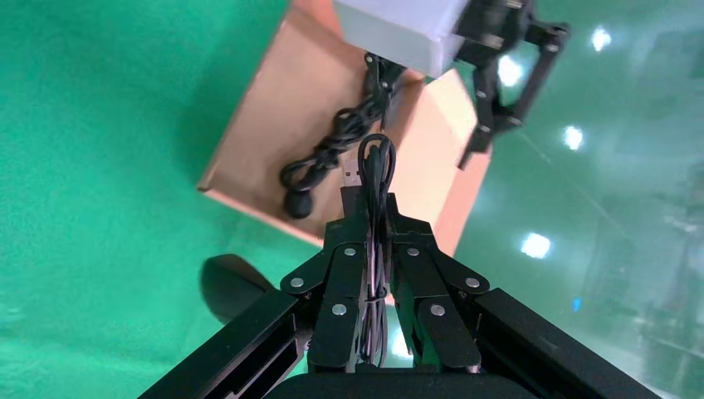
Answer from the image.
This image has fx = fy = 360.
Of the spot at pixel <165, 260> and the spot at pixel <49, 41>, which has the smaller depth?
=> spot at pixel <49, 41>
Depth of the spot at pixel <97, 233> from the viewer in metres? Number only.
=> 0.316
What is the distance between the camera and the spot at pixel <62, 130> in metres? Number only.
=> 0.296
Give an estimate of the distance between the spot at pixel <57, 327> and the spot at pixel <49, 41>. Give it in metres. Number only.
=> 0.237
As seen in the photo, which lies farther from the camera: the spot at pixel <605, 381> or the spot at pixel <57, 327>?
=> spot at pixel <57, 327>
